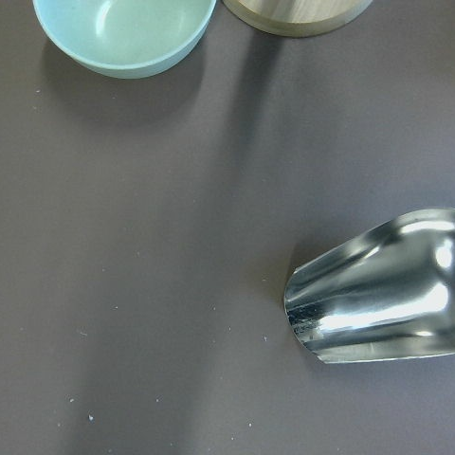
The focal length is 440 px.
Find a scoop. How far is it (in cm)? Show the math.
Location: (391, 289)
Edge pixels: (386, 222), (396, 359)
Size in the image = sqrt((396 - 386)**2 + (359 - 222)**2) = 137 px
Actual size ~ 9.4 cm
Depth = focal length * actual size / size in the image = 440 * 9.4 / 137 = 30.2 cm
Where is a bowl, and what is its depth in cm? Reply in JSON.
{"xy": [122, 29], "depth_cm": 35.9}
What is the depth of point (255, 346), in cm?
32.7
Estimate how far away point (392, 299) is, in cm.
30.6
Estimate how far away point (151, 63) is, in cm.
30.2
